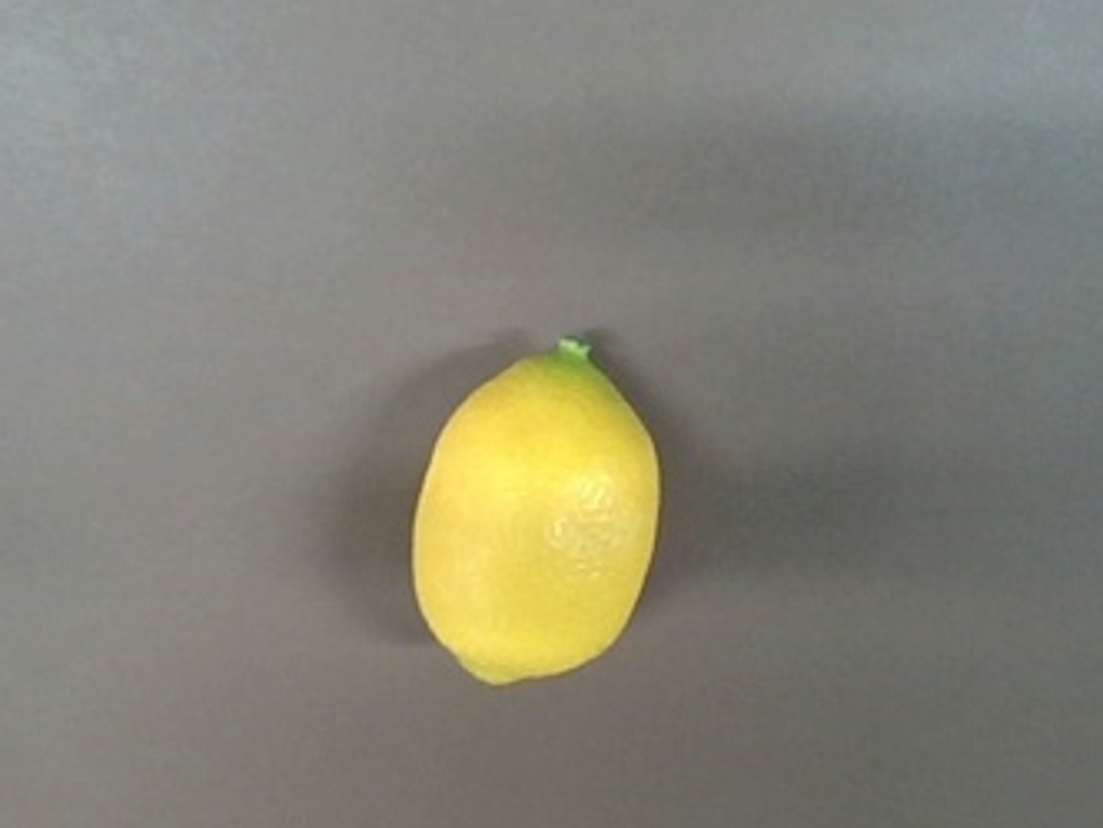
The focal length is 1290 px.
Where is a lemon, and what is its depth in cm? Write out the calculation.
Location: (539, 500)
Edges: (420, 603), (649, 443)
Size in the image = sqrt((649 - 420)**2 + (603 - 443)**2) = 279 px
Actual size ~ 7.2 cm
Distance from the camera = focal length * actual size / size in the image = 1290 * 7.2 / 279 = 33.3 cm
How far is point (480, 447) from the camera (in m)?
0.327
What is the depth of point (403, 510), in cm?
37.7
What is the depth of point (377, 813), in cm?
40.2
